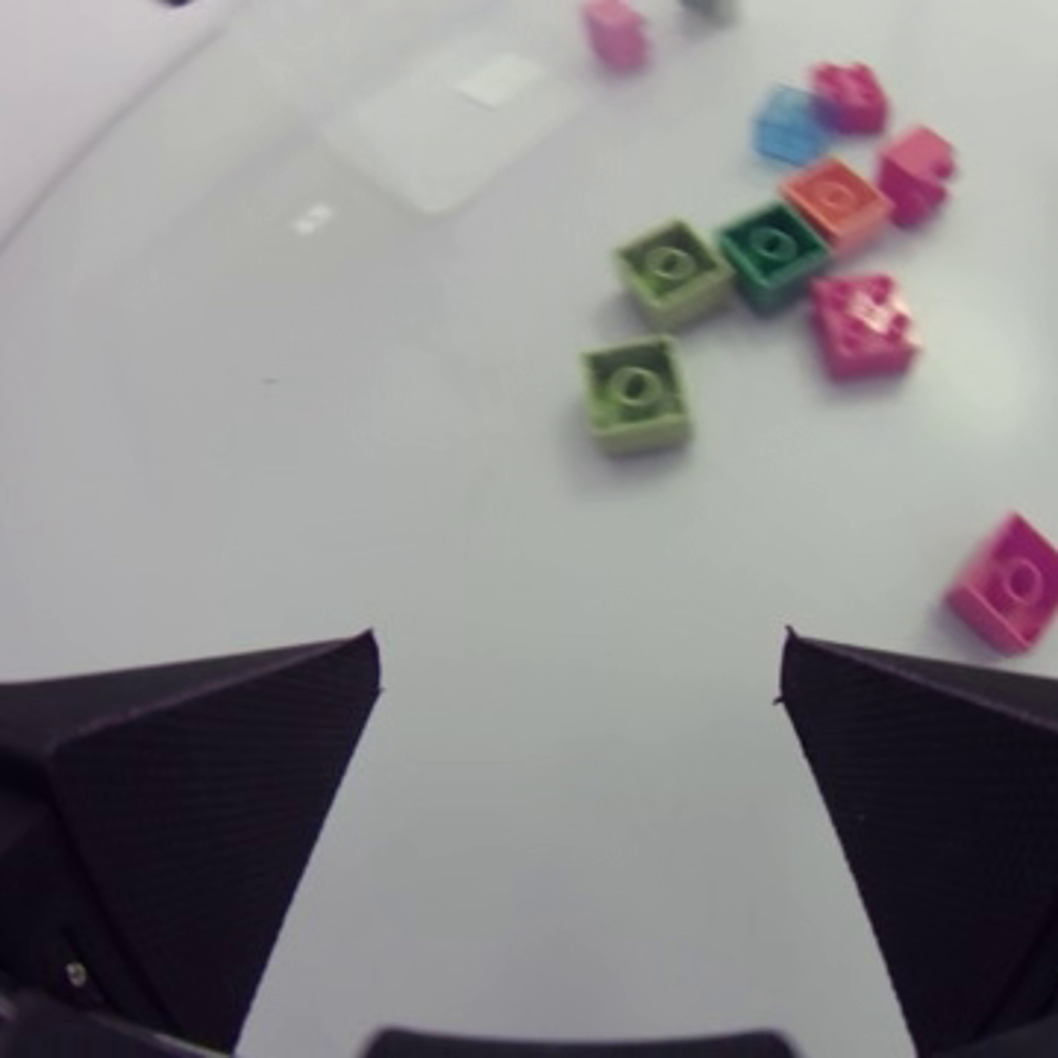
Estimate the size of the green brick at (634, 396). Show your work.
Physical size ≈ 3.6 cm
Opposite edges: (625, 345), (644, 449)
Size in the image = √((644 − 625)² + (449 − 345)²) = 106 px
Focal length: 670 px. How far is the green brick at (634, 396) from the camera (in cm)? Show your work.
Depth = focal length × physical size ÷ size in the image = 670 × 3.6 ÷ 106 = 22.8 cm
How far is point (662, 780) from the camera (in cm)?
19.0
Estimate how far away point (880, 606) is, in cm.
19.4
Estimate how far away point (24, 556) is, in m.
0.28
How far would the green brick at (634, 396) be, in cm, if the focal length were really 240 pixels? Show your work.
Depth = focal length × physical size ÷ size in the image = 240 × 3.6 ÷ 106 = 8.2 cm
